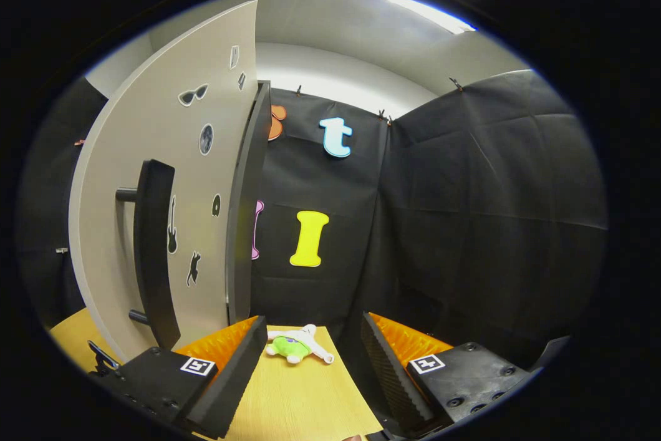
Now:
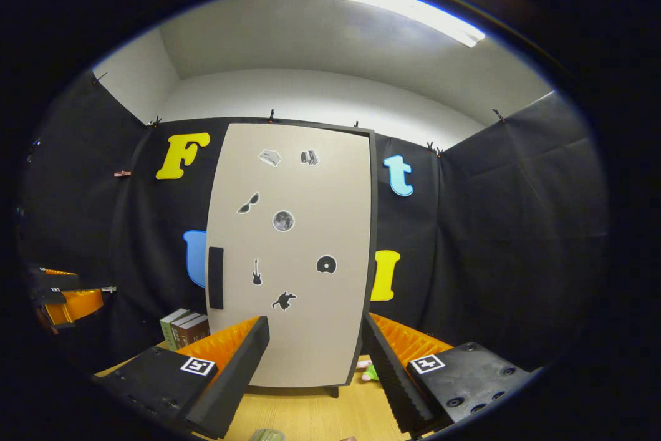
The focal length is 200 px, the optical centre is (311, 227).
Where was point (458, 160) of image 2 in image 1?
[407, 127]
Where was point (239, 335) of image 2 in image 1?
on the gripper
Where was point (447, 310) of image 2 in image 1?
[385, 287]
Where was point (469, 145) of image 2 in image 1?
[420, 112]
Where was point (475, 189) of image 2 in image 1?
[425, 156]
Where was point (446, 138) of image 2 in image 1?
[403, 109]
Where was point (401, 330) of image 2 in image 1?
on the gripper
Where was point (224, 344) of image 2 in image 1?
on the gripper
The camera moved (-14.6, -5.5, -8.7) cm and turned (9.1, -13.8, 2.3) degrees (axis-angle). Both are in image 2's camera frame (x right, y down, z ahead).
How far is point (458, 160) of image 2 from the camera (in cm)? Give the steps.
Match in image 1: (407, 127)
Lens distortion: too large to triangulate
Depth by eye ~ 80.8 cm
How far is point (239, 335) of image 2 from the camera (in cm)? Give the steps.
Match in image 1: it moves with the camera, so can't triangulate
Depth by eye ~ 11.5 cm
